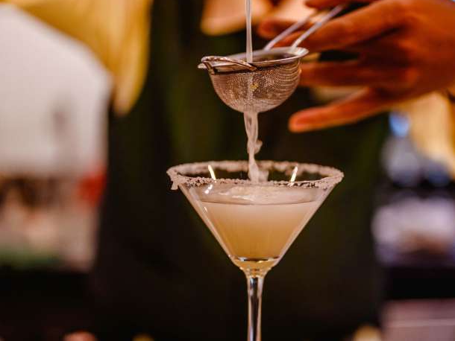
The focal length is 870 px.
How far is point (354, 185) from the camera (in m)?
0.858
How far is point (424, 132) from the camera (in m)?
0.896
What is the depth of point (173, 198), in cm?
82.1
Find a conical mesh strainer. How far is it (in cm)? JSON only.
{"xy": [262, 71], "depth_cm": 52.6}
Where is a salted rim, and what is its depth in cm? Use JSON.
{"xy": [243, 166], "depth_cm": 58.8}
